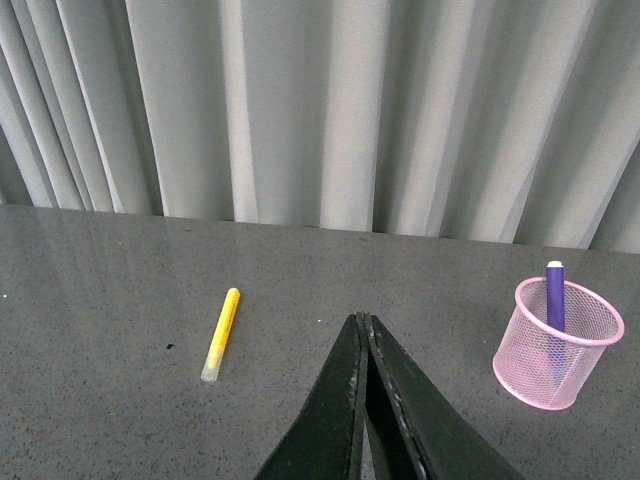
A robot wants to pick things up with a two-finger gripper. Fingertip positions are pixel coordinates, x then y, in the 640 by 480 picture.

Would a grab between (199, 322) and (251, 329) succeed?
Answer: Yes

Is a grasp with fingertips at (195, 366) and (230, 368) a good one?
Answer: No

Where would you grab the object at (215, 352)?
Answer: [[208, 329], [239, 331]]

